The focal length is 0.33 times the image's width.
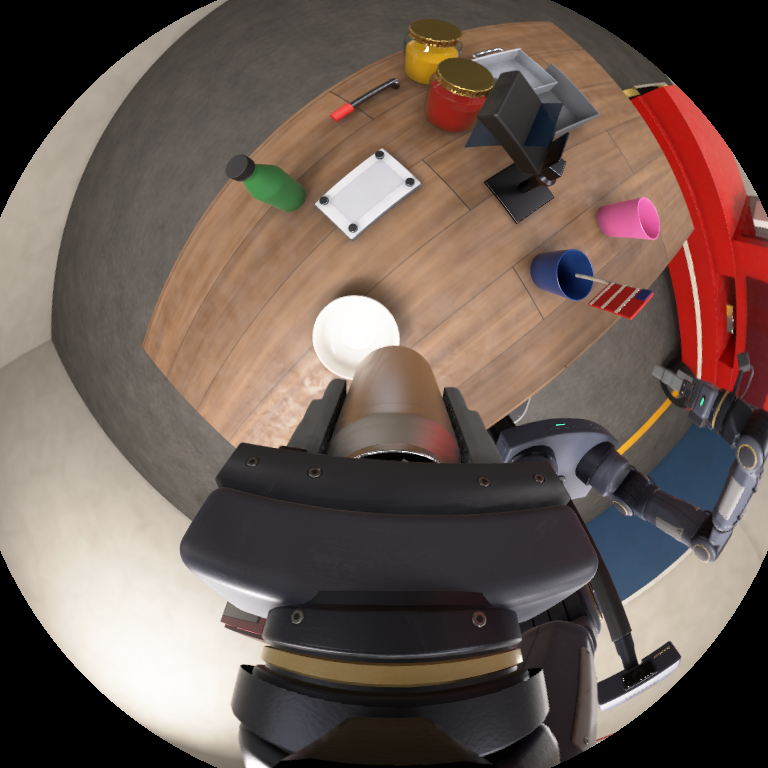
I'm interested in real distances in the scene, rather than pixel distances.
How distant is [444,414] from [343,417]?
0.046 metres

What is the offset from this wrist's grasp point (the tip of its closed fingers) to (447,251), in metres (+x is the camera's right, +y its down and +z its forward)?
(0.105, -0.242, 0.231)

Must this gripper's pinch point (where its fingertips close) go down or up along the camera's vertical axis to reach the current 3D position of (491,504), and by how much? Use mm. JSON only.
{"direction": "down", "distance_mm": 25}

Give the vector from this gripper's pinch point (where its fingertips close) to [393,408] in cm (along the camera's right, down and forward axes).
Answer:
(-0.3, 0.2, -6.4)

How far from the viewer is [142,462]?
6.944 feet

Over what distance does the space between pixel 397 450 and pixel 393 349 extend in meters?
0.098

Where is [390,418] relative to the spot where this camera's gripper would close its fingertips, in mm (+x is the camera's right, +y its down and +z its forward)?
(-4, 5, -69)

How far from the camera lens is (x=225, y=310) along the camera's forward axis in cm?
45.1

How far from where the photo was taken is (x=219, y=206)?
0.351 m

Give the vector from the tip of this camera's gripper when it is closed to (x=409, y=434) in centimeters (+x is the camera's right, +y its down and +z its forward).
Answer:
(0.2, 1.0, -7.3)

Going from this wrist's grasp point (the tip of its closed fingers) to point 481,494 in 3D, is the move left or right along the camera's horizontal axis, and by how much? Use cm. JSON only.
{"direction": "right", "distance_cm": 2.1}

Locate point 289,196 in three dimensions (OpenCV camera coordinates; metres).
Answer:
(-0.150, -0.297, 0.303)

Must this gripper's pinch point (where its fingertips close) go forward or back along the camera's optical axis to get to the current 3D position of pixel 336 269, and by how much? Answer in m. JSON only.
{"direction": "forward", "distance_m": 0.253}

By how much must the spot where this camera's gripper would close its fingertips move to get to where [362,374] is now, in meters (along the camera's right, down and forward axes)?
(-0.019, -0.014, -0.016)

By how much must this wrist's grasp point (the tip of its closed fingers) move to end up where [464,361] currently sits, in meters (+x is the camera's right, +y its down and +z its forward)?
(0.153, -0.053, 0.319)

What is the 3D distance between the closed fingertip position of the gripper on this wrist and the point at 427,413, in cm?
6.3

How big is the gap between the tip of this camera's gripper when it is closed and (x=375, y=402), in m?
0.058

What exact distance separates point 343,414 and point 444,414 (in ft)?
0.154

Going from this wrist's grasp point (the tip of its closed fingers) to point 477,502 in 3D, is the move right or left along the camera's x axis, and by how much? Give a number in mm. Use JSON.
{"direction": "right", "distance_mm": 19}

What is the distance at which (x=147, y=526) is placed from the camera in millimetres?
1925
